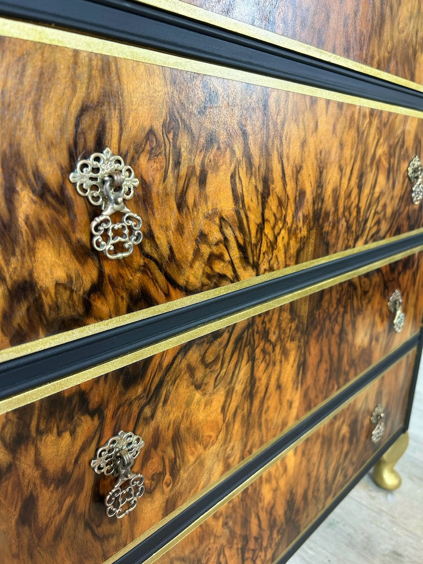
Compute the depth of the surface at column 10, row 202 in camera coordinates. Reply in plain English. I'd say 52.4 cm.
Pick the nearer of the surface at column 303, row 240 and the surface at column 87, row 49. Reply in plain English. The surface at column 87, row 49 sits closer.
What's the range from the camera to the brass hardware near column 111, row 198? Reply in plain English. 55.9 cm from the camera.
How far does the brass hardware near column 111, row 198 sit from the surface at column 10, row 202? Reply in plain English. It's about 8.2 cm.
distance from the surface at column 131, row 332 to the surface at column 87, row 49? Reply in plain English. Best guess: 24.4 cm.
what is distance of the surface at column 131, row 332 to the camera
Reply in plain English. Estimated at 60.4 cm.
